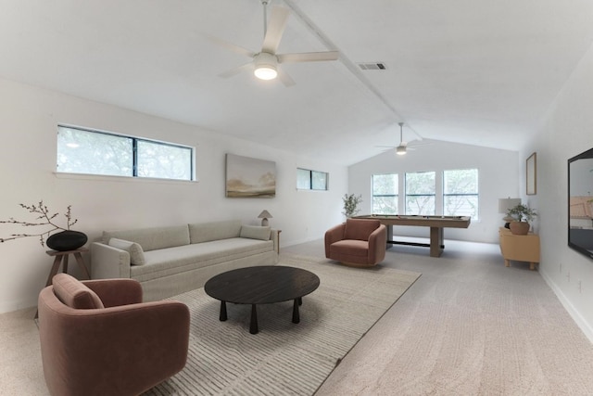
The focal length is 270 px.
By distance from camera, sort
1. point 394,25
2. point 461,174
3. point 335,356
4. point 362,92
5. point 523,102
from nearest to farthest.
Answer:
point 335,356, point 394,25, point 523,102, point 362,92, point 461,174

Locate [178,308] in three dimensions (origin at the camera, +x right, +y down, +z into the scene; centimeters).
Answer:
(-75, 70, 170)

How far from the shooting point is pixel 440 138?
7988 millimetres

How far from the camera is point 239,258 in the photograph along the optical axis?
13.8 ft

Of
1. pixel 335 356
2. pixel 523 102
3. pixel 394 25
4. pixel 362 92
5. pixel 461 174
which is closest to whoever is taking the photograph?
pixel 335 356

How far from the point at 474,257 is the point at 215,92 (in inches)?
229

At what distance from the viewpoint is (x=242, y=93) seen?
4090 millimetres

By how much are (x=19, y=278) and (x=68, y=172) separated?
1.29m

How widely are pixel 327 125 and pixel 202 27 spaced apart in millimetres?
3658

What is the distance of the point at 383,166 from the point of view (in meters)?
9.37

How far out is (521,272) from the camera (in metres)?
4.36

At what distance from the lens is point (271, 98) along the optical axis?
4.42 metres

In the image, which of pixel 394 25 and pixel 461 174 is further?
pixel 461 174

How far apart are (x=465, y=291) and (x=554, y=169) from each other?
1.95 meters

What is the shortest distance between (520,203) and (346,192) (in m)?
5.25

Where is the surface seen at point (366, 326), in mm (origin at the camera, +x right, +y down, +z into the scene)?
(665, 1224, 2551)

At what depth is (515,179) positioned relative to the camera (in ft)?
24.1

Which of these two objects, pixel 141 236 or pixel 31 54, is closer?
pixel 31 54

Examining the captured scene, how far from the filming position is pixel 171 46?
289 cm

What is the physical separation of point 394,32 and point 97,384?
11.6ft

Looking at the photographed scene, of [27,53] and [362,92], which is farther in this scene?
[362,92]

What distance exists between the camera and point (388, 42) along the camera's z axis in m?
2.86

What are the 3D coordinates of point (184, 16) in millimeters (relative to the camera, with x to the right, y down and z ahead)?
(-1061, -1725, 2549)
